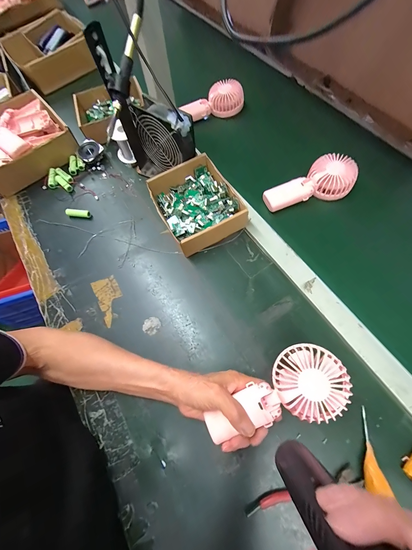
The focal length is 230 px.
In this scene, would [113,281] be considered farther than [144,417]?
Yes

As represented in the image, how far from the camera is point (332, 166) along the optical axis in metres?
0.439

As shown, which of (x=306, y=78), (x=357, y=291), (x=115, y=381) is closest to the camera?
(x=115, y=381)

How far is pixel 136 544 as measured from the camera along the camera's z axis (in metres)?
0.287

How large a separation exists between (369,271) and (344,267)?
0.213 feet

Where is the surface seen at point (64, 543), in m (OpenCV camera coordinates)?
(-0.290, 0.551, 0.471)

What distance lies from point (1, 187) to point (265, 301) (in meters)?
0.596

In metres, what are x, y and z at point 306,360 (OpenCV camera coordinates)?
(0.124, 0.106, 0.284)

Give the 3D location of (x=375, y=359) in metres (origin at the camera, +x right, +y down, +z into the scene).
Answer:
(0.255, 0.127, 0.345)

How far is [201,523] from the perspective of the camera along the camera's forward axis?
0.292 metres

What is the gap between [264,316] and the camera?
0.388 m

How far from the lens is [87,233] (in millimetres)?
471

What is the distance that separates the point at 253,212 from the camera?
0.446 metres

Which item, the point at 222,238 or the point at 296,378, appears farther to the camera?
the point at 222,238

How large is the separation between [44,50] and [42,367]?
933 mm

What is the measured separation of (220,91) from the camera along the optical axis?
56.0 centimetres

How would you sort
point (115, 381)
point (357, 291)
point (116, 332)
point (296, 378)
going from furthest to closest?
point (357, 291)
point (116, 332)
point (115, 381)
point (296, 378)

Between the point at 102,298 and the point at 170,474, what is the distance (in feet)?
0.942

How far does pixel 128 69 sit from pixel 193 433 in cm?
55.9

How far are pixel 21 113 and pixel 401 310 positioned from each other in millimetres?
1109

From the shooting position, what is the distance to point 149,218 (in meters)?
0.478

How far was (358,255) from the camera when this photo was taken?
70.6cm

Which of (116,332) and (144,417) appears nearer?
(144,417)
